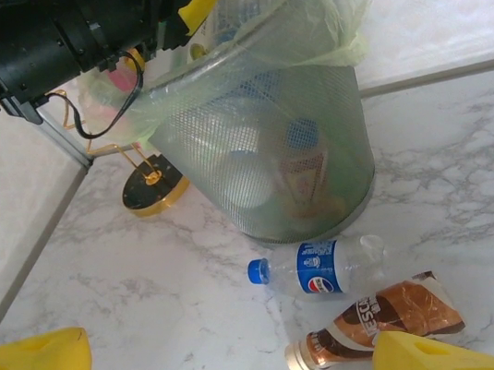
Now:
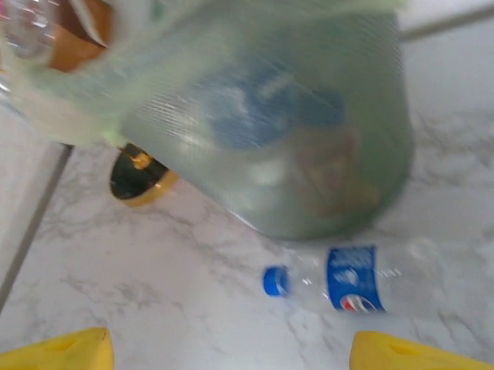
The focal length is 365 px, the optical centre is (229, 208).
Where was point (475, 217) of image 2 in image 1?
[415, 225]
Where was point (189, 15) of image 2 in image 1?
[211, 58]
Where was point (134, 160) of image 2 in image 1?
[146, 177]
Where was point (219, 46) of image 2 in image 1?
[227, 78]
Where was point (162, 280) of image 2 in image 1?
[162, 276]
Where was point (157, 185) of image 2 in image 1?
[164, 200]
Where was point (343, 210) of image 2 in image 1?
[313, 214]
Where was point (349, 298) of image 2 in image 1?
[314, 280]
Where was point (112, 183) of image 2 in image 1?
[124, 196]
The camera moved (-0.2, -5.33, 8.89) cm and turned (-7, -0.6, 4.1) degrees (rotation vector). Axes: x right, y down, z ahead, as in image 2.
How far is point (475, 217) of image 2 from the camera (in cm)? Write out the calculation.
Match in image 1: (415, 225)
Lens distortion: small
With the camera's turn undone = (415, 225) rotated by (7, 0.6, -4.1) degrees = (420, 167)
Shift in x = 420 - 475 = -55 px
Pixels from centre = 420 - 229 = 191 px
Depth = (focal length × move right - pixels from centre × move ahead) / shift = (365 × (-0.2) - 191 × 8.89) / (-55) = (-73 - 1697.99) / (-55) = -1770.99 / (-55) = 32.2 cm
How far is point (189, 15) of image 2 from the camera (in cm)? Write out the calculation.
Match in image 1: (211, 58)
Lens distortion: small
With the camera's turn undone = (211, 58) rotated by (7, 0.6, -4.1) degrees = (201, 5)
Shift in x = 201 - 189 = 12 px
Pixels from centre = 201 - 229 = -28 px
Depth = (focal length × move right - pixels from centre × move ahead) / shift = (365 × (-0.2) - (-28) × 8.89) / 12 = (-73 - (-248.92)) / 12 = 175.92 / 12 = 14.7 cm
